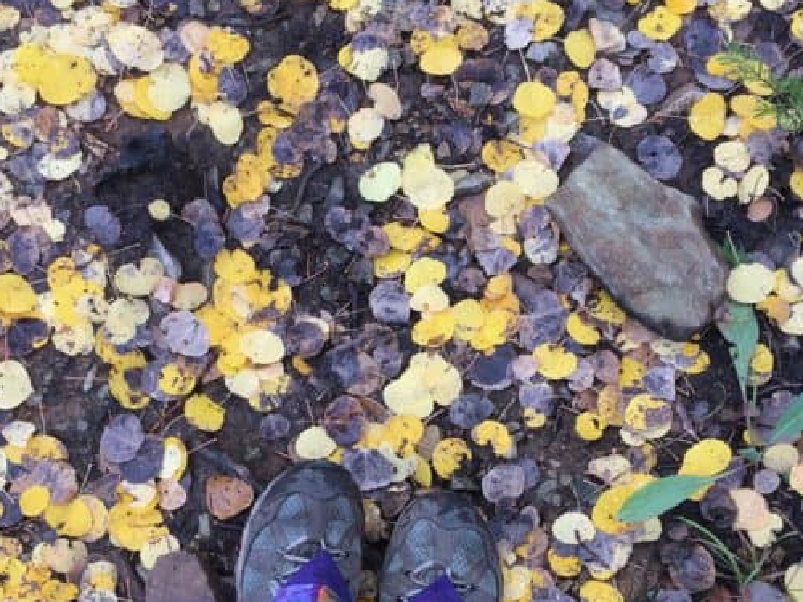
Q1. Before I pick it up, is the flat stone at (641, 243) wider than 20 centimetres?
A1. No

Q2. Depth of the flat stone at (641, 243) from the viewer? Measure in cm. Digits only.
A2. 114.1

